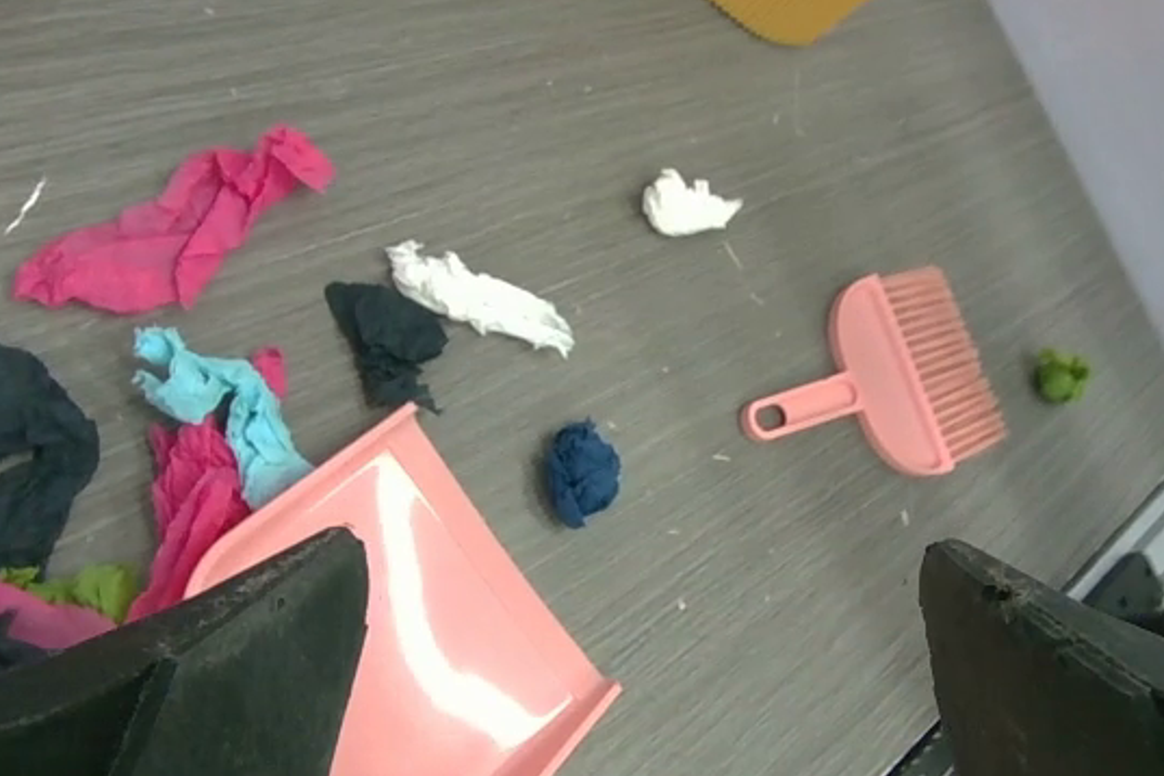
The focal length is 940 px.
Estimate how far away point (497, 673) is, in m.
0.363
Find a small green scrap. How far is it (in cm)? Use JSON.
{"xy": [1061, 373], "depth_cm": 59.8}
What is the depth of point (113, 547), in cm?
30.5
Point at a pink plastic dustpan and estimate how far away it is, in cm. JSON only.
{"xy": [482, 694], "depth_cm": 35.7}
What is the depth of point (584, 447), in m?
0.391
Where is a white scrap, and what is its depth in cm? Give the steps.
Pixel: (469, 298)
Edges: (389, 254), (571, 346)
Apparent size = √((571 − 389)² + (346 − 254)²) = 204 px
True size ≈ 8.4 cm
Depth = focal length × true size ÷ apparent size = 940 × 8.4 ÷ 204 = 38.7 cm
